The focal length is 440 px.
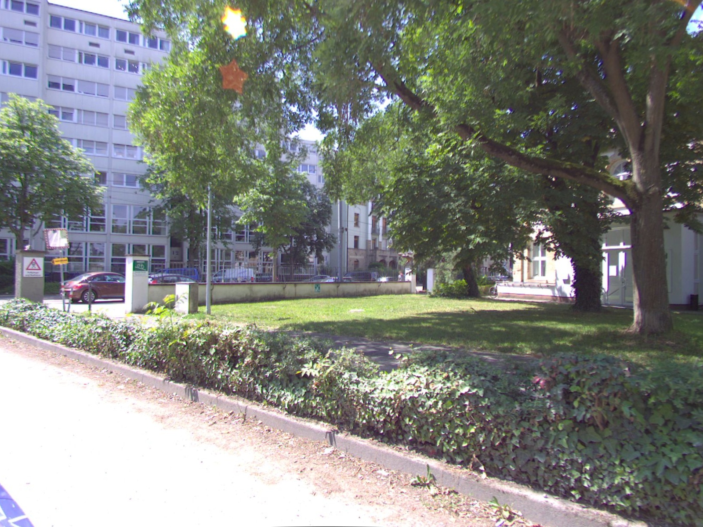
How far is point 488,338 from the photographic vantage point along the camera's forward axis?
808 cm

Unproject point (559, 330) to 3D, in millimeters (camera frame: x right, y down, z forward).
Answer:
(3971, 1249, 8583)

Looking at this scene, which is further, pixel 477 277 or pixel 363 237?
pixel 363 237

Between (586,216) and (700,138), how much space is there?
13.4 ft

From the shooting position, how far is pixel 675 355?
629cm

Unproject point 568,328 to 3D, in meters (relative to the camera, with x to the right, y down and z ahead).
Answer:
(4.17, 1.22, 8.66)

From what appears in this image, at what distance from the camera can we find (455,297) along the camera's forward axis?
2270 cm

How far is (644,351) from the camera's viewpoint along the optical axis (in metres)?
6.47

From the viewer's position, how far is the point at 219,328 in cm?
1011

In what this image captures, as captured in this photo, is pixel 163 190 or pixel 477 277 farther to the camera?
pixel 163 190

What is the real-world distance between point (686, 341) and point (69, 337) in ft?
32.6

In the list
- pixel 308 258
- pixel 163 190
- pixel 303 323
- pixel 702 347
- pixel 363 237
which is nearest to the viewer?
pixel 702 347

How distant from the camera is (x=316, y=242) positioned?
50.9 meters

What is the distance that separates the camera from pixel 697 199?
11875 mm

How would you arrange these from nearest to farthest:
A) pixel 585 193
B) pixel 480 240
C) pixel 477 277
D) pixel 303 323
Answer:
pixel 303 323 → pixel 480 240 → pixel 585 193 → pixel 477 277

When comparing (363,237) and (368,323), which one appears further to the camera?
(363,237)

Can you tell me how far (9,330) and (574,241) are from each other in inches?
544

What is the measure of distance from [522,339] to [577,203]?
23.3ft

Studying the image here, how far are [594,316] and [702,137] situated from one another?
17.9 feet

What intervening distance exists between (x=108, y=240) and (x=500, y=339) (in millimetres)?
42380

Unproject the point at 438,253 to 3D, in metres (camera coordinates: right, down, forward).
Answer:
(2.36, -0.28, 12.01)

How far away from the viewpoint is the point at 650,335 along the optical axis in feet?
24.3

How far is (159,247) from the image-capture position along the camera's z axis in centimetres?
4329
